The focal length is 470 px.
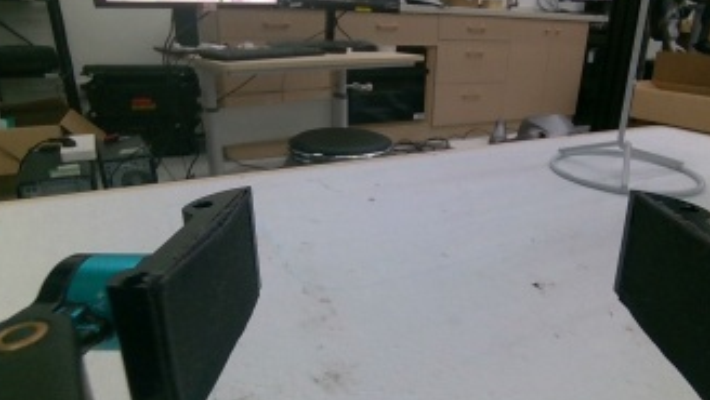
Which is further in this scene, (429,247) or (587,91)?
(587,91)

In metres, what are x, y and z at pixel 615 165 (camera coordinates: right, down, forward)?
(0.320, -0.042, 0.550)

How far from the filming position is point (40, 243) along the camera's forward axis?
1.082 feet

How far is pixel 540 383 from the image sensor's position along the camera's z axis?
0.639ft

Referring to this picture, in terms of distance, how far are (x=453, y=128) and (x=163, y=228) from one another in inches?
88.82

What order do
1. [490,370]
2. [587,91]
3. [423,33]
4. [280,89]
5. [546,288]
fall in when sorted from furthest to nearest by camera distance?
[587,91], [423,33], [280,89], [546,288], [490,370]

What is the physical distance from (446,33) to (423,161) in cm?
193.2

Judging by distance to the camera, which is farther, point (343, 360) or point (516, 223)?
point (516, 223)

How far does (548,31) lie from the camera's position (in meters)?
2.54

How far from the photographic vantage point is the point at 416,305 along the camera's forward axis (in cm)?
25.4

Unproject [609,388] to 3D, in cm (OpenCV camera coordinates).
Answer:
(10.8, 8.0, 19.1)

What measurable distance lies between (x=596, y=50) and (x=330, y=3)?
192.5 centimetres

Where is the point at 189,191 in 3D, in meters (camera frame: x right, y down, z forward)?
(-0.147, -0.008, 0.432)

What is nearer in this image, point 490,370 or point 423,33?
point 490,370

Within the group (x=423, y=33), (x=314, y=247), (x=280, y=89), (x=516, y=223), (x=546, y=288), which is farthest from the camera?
(x=423, y=33)

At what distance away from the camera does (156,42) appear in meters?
2.42

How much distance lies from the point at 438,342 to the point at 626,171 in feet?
1.19

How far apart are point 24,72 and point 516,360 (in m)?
2.60

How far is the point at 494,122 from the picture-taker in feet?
8.44

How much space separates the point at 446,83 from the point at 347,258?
221.0cm

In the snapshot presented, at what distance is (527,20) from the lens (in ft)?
8.05

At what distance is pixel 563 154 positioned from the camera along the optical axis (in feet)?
1.89

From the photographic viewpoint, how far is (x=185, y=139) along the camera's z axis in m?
2.11
